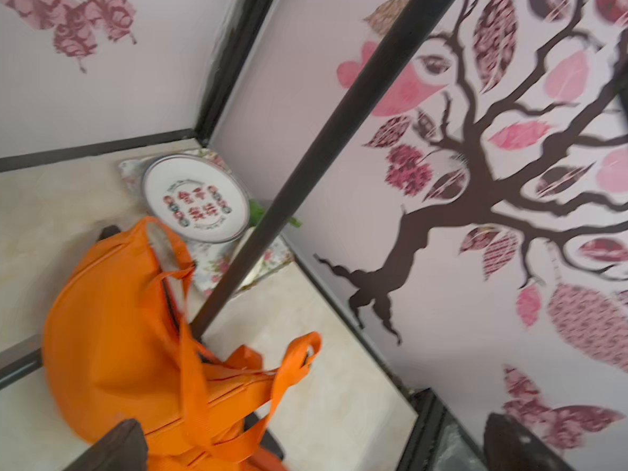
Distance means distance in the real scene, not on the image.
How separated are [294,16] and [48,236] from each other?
534mm

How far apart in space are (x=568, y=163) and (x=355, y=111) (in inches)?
16.24

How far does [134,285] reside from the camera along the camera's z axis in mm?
463

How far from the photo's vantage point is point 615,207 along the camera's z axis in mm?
495

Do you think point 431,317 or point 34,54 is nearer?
point 34,54

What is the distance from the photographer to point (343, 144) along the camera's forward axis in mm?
278

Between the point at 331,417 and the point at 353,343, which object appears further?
the point at 353,343

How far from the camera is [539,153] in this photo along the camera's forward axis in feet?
1.713

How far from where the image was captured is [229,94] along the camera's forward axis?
2.627 ft

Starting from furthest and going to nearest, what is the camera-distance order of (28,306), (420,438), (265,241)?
(420,438) → (28,306) → (265,241)

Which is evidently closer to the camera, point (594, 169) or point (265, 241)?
point (265, 241)

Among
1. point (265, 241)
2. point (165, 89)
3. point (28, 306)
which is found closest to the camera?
point (265, 241)

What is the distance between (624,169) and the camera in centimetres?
47.8

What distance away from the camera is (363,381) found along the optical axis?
664mm

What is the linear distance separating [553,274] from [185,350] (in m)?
0.550

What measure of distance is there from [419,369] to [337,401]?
23.4 cm

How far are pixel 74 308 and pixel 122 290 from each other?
2.14 inches

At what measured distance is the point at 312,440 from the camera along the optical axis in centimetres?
54.1

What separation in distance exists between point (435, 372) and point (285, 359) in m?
0.444

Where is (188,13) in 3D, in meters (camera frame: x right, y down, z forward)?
(-0.219, -0.360, 0.621)

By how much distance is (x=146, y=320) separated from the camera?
44.3cm

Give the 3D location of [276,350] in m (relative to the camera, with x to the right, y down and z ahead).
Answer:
(-0.064, 0.182, 0.595)

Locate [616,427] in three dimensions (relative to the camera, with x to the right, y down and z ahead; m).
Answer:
(0.495, 0.296, 0.582)
